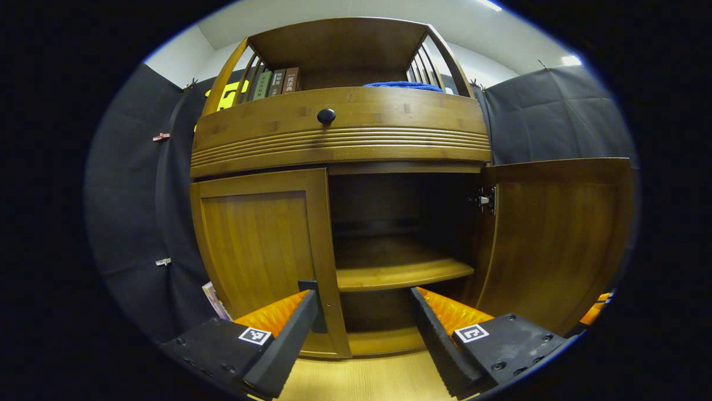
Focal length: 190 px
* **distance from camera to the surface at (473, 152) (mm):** 266
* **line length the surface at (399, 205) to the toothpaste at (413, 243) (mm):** Not in view.
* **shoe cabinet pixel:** (339, 131)
